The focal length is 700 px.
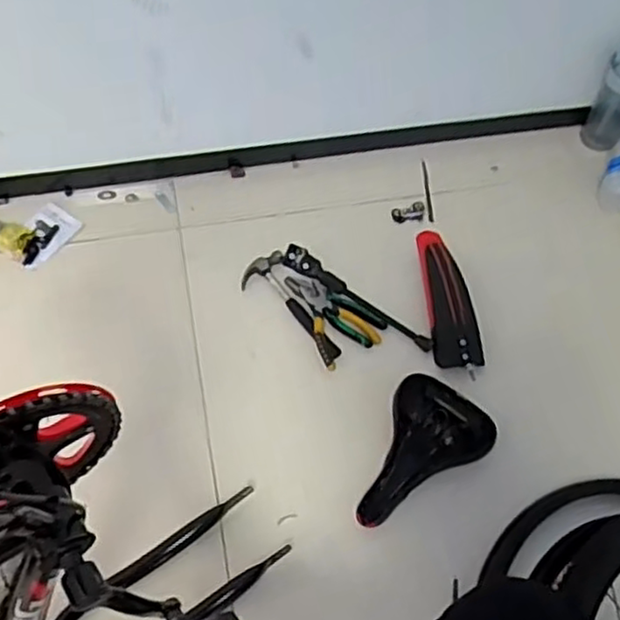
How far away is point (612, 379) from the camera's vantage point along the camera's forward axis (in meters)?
1.284

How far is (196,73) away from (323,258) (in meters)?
0.384

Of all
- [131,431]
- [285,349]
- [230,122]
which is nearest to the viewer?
[131,431]

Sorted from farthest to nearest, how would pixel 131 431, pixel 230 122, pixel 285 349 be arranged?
pixel 230 122 → pixel 285 349 → pixel 131 431

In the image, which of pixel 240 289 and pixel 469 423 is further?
pixel 240 289

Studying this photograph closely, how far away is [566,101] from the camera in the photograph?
4.303 feet

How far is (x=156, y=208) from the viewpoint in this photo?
1.276m

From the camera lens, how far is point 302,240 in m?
1.259

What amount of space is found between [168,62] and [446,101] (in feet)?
1.675

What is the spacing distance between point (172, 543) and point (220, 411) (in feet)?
0.671

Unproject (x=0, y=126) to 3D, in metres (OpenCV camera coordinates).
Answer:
(-0.521, -0.309, 1.173)

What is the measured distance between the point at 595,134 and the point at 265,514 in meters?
0.939

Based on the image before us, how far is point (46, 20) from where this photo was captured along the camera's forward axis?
1.101 meters

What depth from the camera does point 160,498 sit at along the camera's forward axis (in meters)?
0.999

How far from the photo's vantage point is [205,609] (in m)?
0.908

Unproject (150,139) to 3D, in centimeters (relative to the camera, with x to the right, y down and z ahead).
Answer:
(-28.5, -30.5, 125.0)

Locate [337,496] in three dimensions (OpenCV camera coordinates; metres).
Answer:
(0.040, 0.268, 1.007)

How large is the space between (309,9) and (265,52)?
100 mm

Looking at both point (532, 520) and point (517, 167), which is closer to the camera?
point (532, 520)

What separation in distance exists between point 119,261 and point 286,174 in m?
0.356

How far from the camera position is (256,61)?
1.187 m

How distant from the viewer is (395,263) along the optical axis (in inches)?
48.84
